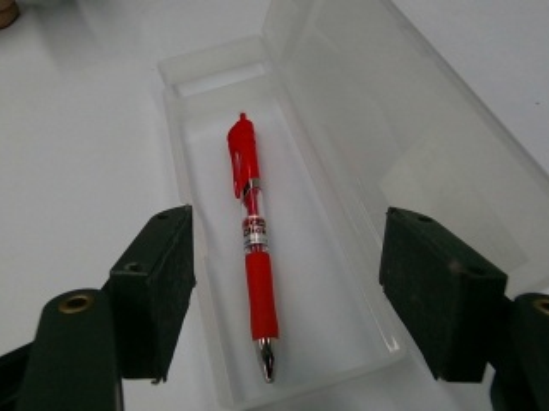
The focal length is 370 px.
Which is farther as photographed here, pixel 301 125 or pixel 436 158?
pixel 301 125

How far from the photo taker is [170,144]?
0.228 meters

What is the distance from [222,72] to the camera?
261 millimetres

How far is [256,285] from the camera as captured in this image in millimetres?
164

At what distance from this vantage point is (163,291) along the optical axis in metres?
0.076

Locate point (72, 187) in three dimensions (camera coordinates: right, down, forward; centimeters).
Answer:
(-12.2, -1.1, 21.7)

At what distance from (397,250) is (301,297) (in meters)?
0.083

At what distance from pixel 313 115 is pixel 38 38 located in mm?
258

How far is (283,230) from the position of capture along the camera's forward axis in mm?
190

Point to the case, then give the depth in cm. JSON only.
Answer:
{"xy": [404, 146], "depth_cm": 14.5}

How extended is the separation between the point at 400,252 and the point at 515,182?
4.0 cm

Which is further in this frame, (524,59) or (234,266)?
(524,59)

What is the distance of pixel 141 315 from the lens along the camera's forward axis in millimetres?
70

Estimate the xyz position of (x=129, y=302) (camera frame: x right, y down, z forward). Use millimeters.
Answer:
(-27, 18, 69)

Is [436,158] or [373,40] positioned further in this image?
[373,40]

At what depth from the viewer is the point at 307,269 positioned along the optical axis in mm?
178

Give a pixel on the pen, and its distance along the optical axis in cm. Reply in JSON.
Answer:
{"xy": [253, 249], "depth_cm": 17.3}

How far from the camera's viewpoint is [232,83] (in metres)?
0.239

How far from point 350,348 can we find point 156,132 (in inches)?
6.69
